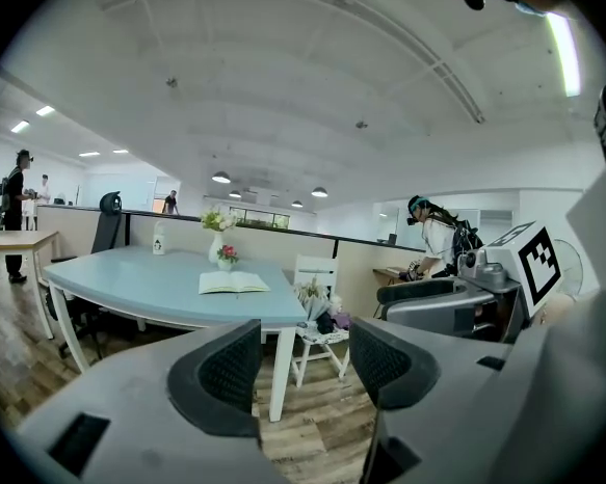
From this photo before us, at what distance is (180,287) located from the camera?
500 mm

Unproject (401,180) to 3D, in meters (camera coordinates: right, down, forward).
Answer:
(2.419, -1.530, 3.330)

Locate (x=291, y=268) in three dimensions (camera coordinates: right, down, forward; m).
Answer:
(-0.095, 0.221, 1.291)

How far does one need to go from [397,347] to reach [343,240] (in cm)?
141.1

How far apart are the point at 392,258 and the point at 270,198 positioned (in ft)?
18.277

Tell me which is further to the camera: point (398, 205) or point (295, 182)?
point (295, 182)

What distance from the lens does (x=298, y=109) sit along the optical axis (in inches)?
109.40

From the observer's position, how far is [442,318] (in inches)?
3.70

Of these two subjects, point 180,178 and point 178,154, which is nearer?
point 178,154

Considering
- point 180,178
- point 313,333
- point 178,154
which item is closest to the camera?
point 313,333

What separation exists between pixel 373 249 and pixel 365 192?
11.214 ft

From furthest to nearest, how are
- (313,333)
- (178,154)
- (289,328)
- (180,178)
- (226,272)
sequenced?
(180,178), (178,154), (313,333), (226,272), (289,328)

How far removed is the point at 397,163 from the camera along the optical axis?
343.9 centimetres

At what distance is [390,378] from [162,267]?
0.940 m

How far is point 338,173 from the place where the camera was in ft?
16.804

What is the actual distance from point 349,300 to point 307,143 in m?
4.237

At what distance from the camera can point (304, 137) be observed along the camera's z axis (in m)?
3.755

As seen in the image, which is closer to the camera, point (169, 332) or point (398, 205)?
point (169, 332)

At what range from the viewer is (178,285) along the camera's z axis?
20.22 inches

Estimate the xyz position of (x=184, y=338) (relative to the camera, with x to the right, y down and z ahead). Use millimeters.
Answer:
(-68, 55, 69)

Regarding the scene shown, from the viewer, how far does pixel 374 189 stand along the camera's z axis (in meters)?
4.105

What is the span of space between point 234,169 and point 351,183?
13.320 feet

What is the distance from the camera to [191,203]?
476.3cm
